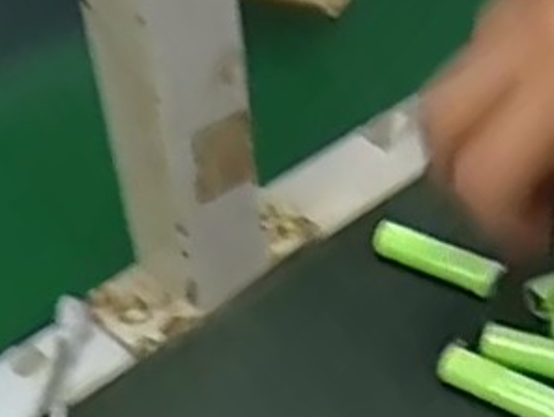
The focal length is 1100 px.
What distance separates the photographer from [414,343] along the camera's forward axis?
0.440 metres

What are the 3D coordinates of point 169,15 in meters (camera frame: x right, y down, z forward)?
(-0.035, -0.062, 0.357)

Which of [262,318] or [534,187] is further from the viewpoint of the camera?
[262,318]

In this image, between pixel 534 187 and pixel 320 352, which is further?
pixel 320 352

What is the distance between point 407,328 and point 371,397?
0.031m

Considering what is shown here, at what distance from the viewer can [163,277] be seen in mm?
440

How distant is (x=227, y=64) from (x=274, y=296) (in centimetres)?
10.8

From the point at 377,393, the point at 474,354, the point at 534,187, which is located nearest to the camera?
the point at 534,187

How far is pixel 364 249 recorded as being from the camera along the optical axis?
1.463ft

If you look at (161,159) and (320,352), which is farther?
(320,352)

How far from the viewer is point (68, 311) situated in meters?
0.424

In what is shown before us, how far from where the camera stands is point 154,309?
43.4 cm

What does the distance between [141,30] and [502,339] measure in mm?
171

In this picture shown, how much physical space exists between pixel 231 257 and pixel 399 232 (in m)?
0.070

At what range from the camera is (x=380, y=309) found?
0.442m

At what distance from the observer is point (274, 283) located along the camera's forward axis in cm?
44.7

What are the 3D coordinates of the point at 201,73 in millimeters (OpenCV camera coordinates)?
(-26, -46, 377)

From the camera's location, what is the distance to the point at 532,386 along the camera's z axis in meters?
0.389

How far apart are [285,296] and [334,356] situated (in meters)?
0.031

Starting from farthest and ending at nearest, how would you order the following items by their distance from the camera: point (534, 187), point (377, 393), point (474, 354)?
point (377, 393), point (474, 354), point (534, 187)

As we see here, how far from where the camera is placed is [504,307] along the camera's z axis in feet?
1.414

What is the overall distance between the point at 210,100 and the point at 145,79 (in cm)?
2.8

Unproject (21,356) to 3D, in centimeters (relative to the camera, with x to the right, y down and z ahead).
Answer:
(-9.8, 5.7, 42.5)
